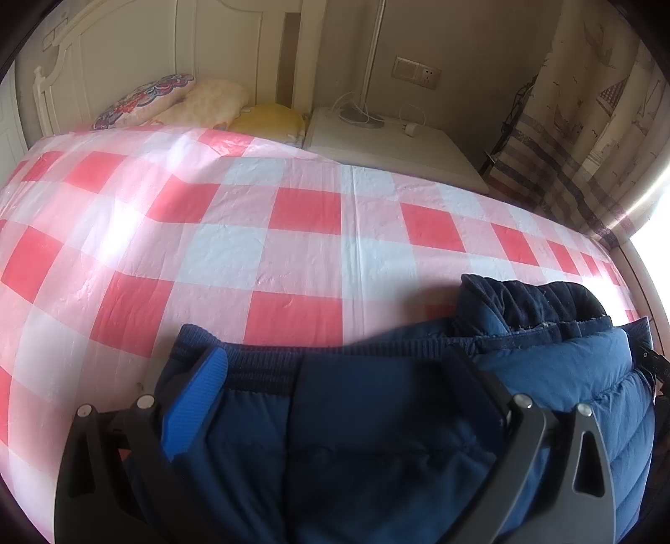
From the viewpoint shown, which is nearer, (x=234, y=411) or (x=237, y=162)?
(x=234, y=411)

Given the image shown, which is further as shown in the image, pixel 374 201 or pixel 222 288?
pixel 374 201

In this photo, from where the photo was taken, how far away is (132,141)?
186mm

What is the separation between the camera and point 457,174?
0.61m

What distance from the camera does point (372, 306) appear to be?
0.17 meters

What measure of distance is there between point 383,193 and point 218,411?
0.743 ft

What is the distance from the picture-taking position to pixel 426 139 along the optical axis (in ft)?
2.38

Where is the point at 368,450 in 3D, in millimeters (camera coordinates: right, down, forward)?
(14, 72, 89)

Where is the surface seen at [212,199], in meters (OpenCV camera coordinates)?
(-0.107, -0.068, 0.203)

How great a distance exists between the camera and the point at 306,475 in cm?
8.3

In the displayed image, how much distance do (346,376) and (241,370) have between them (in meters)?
0.05

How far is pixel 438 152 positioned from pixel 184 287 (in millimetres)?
770

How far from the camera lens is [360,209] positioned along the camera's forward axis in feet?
0.73

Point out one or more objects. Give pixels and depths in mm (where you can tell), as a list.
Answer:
- red-and-white checked bed cover (293,218): 202 mm
- white headboard (138,50)
- white nightstand (377,138): 653 mm
- blue quilted jacket (377,440): 92 mm

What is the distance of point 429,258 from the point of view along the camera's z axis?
7.82 inches

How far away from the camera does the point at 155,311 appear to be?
0.14 m

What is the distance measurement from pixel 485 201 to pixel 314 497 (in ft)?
1.11

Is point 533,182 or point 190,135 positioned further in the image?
point 533,182
